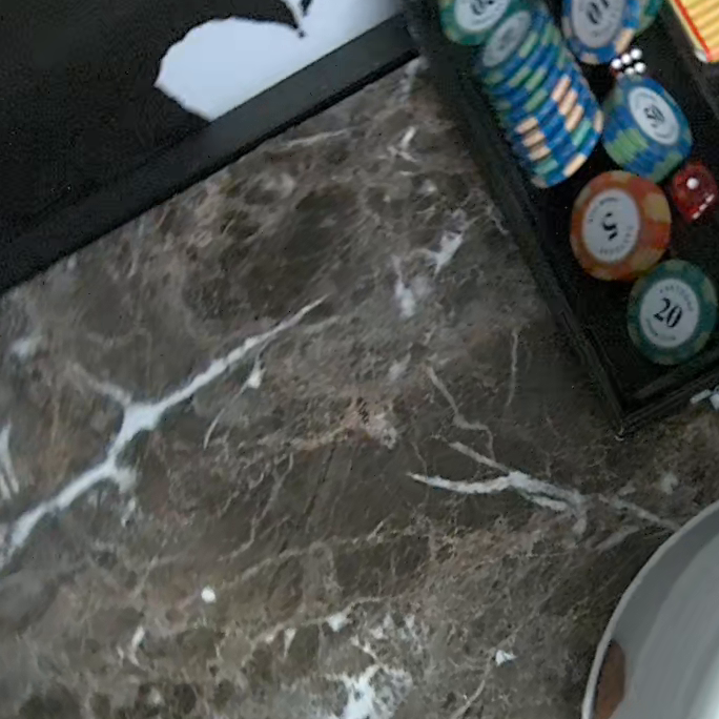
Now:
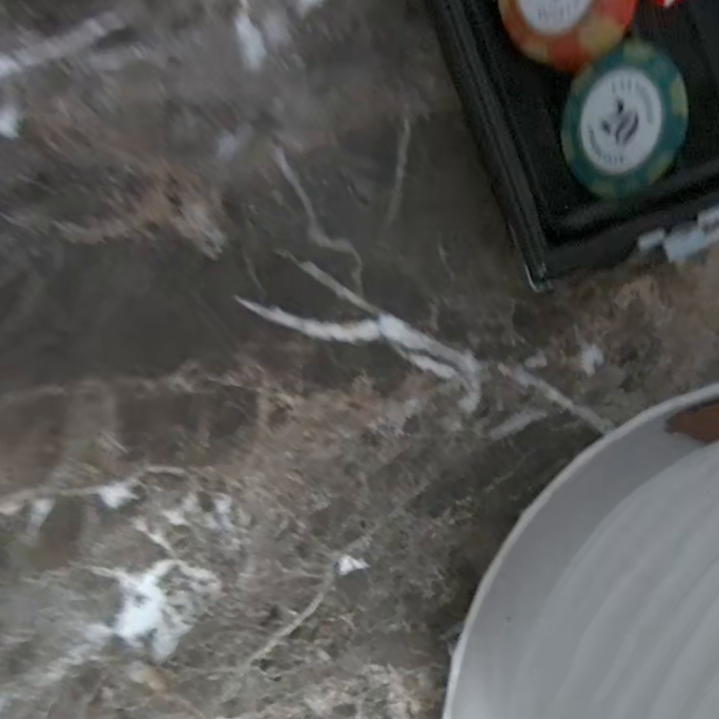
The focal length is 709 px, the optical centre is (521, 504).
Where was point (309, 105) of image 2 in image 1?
[447, 333]
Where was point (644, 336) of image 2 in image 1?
[708, 460]
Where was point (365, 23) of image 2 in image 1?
[480, 271]
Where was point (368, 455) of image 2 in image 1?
[509, 574]
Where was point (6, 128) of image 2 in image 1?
[254, 382]
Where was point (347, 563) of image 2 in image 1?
[500, 656]
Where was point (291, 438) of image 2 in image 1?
[453, 568]
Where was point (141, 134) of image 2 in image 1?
[338, 372]
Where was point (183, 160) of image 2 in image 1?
[366, 384]
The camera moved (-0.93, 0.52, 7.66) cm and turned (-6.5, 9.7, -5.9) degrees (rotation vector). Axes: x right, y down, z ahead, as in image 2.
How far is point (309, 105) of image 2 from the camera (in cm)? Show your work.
In image 1: (447, 333)
Lens distortion: small, but non-square pixels can throw off triangulation
Depth ≈ 22.6 cm
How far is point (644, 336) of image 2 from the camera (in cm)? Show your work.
In image 1: (708, 460)
Lens distortion: small, but non-square pixels can throw off triangulation
Depth ≈ 23.7 cm
